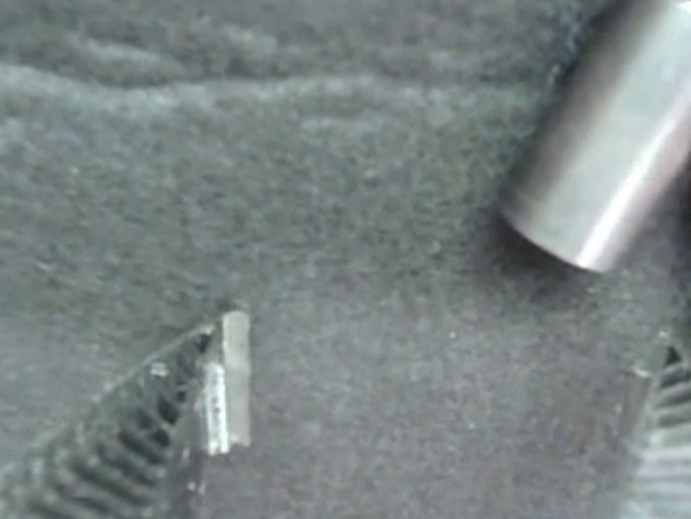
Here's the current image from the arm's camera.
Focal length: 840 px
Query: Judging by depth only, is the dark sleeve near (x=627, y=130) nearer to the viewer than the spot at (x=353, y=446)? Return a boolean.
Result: True
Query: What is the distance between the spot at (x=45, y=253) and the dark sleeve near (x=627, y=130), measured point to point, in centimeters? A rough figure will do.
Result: 9
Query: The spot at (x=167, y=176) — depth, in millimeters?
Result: 126
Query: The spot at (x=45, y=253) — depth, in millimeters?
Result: 130
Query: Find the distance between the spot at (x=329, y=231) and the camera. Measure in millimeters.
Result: 131
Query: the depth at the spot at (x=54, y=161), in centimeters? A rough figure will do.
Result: 12
